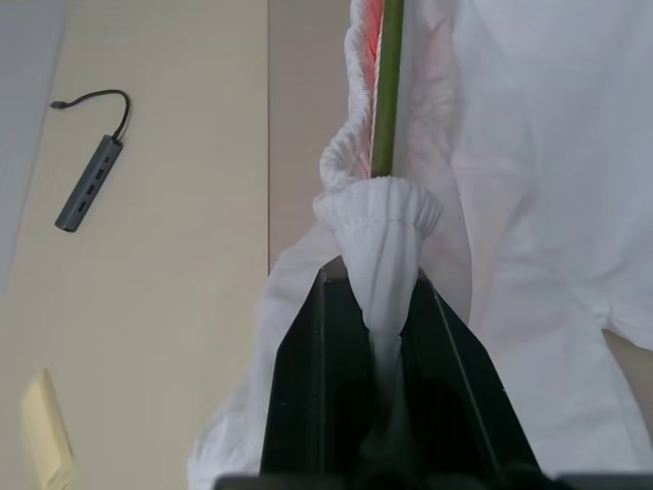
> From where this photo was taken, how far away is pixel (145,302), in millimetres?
352mm.
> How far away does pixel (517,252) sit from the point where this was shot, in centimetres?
20.7cm.
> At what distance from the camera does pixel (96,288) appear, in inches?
15.5in.
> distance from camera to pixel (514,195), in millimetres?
214mm.
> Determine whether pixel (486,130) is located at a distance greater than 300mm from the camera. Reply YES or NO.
NO.
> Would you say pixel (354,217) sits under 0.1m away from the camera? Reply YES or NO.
YES.
